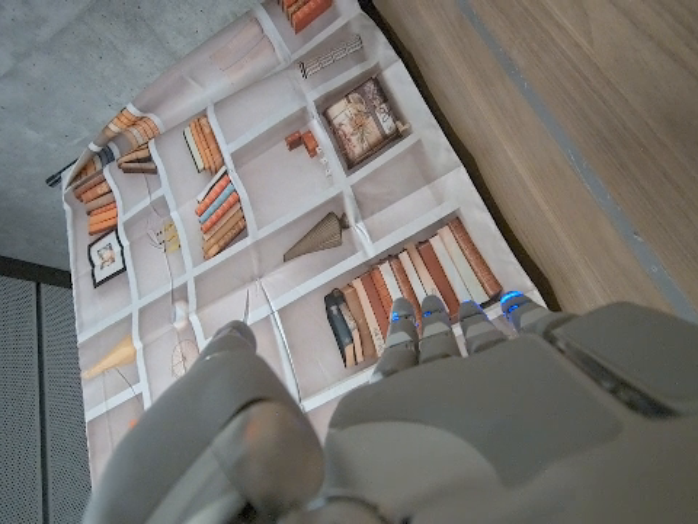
Which object lies further away from the lens, the spot at pixel 92,357 or the spot at pixel 269,293?
[A] the spot at pixel 92,357
[B] the spot at pixel 269,293
Answer: [A] the spot at pixel 92,357
I'm trying to tell which is farther from the camera, the spot at pixel 63,131 or the spot at pixel 684,155.
[A] the spot at pixel 684,155
[B] the spot at pixel 63,131
Answer: [B] the spot at pixel 63,131
What's the distance to the spot at pixel 687,265 from the camera position?
[A] 3 in
[B] 6 in
[C] 8 in
[D] 4 in
Answer: [C] 8 in
How far apart are the spot at pixel 221,184 and the spot at pixel 684,155 in real space, point to point?
[A] 46 in
[B] 27 in
Answer: [B] 27 in
How far is the spot at pixel 221,184 from where the picture was taken?
[A] 13 in
[B] 27 in
Answer: [B] 27 in
please estimate depth for the spot at pixel 103,338
[A] 27 in
[B] 14 in
Answer: [A] 27 in
